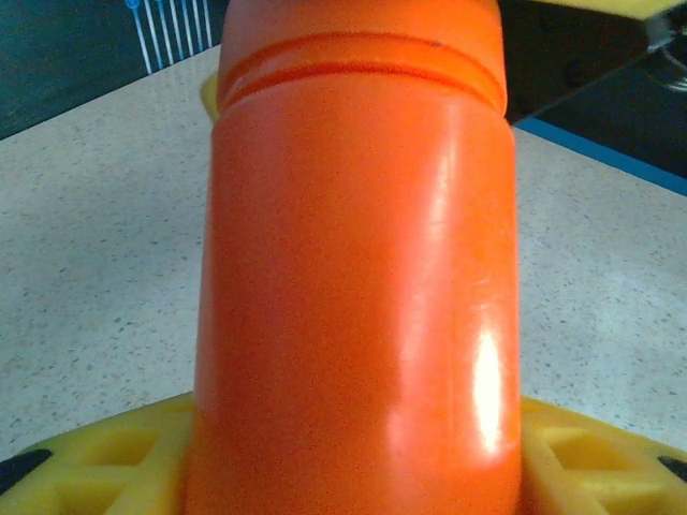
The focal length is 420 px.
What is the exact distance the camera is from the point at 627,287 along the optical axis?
397 mm

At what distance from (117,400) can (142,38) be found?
0.438 meters

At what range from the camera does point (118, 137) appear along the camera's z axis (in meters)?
0.443

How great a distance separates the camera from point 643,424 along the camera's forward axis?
1.007 feet

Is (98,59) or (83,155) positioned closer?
(83,155)

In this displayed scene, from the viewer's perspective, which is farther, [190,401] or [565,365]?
[565,365]

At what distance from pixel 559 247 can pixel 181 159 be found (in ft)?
1.309

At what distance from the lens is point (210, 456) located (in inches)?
2.16

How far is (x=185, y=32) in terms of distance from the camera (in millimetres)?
553

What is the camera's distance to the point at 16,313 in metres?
0.301

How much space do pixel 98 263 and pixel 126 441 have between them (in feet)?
1.045

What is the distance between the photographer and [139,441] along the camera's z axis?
0.067 m

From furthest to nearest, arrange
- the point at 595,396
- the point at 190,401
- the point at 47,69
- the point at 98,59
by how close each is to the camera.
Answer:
the point at 98,59 > the point at 47,69 > the point at 595,396 > the point at 190,401

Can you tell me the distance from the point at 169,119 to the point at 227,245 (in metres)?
0.485

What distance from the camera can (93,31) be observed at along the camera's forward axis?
0.450 metres

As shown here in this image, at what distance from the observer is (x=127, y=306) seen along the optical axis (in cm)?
31.6

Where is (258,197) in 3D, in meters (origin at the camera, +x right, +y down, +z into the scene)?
(-0.011, -0.007, 0.053)

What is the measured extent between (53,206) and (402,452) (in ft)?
1.389

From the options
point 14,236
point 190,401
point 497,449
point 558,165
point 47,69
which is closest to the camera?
point 497,449

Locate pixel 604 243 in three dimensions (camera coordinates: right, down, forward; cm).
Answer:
(27.5, -1.5, 43.5)

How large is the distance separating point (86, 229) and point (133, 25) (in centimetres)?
27.9

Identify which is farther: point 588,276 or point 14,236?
point 588,276

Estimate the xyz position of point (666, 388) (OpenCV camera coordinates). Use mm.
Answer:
(257, 105, 329)
